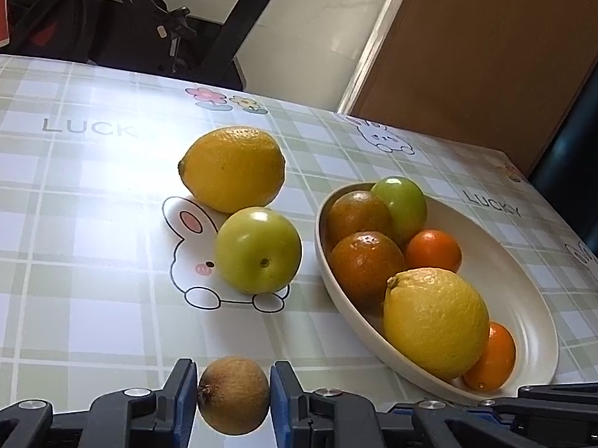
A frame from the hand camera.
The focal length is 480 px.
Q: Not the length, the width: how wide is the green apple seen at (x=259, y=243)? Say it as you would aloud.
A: Four centimetres
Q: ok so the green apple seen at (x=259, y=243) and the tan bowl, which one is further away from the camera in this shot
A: The tan bowl
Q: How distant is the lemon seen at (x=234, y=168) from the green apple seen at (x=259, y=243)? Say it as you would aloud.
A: Six centimetres
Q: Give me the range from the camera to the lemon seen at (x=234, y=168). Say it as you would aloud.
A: Twenty-seven centimetres
